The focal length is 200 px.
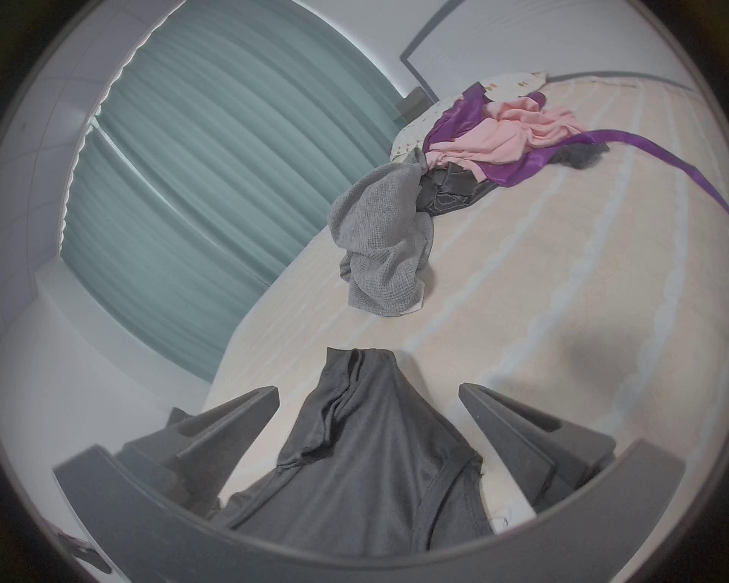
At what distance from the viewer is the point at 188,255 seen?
121.4cm

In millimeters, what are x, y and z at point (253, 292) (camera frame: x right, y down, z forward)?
(-908, 2, 1491)

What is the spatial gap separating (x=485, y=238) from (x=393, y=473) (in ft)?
0.78

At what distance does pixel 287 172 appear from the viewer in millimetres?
1139

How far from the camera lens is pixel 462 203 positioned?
259 mm

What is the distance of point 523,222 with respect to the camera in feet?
0.55

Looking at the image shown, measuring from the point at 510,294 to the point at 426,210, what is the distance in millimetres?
211

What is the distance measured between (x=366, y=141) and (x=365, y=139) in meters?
0.01

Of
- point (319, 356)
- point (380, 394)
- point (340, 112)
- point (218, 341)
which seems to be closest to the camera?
point (380, 394)

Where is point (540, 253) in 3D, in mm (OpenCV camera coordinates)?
(157, -34, 136)

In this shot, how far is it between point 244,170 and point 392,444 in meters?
1.55

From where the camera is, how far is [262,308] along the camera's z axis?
901mm

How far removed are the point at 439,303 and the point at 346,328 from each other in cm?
13.8

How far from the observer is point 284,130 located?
3.271 feet

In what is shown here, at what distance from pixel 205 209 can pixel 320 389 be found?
1.57 m

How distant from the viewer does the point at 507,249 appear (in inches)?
6.53

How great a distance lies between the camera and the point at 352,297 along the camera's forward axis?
0.26 m

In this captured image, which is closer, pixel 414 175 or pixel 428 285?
pixel 428 285

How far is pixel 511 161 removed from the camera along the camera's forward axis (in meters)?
0.20

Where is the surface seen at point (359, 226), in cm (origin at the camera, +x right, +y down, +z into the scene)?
(-0.5, -8.0, 23.2)

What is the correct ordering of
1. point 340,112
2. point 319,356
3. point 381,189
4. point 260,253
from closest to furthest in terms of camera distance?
1. point 381,189
2. point 319,356
3. point 340,112
4. point 260,253

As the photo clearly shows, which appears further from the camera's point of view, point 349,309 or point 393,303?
point 349,309

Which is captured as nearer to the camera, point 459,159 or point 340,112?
point 459,159
